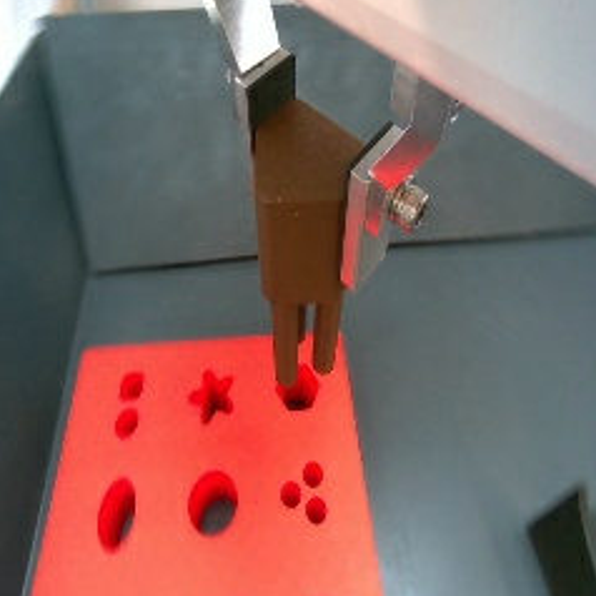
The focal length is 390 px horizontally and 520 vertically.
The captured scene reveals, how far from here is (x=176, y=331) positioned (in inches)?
16.07

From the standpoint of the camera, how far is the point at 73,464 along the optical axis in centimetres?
28.8

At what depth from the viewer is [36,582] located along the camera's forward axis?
25.0cm

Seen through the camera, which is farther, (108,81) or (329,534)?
(108,81)

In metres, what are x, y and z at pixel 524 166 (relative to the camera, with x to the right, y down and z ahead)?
(0.273, -0.119, 0.473)

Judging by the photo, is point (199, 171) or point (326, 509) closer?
point (326, 509)

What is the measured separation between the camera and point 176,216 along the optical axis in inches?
17.25

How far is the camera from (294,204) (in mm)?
117

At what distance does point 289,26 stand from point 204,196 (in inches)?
6.62

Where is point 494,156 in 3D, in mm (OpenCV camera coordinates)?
(234, -126, 466)

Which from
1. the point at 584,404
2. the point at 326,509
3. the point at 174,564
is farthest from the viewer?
the point at 584,404

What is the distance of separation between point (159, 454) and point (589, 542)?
0.308 metres

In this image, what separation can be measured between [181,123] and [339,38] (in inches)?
7.39

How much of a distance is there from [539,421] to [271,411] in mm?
260

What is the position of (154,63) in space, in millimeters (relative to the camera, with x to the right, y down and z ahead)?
(-155, -189, 416)

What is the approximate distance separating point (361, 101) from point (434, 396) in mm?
254

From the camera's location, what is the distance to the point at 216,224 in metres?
0.445

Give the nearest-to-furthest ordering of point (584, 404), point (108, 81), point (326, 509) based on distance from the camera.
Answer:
point (326, 509) → point (584, 404) → point (108, 81)

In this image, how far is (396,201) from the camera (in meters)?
0.113

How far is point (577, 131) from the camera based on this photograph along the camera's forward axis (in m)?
0.062

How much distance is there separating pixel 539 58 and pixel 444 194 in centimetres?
43.4

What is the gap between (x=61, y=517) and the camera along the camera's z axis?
27.0cm
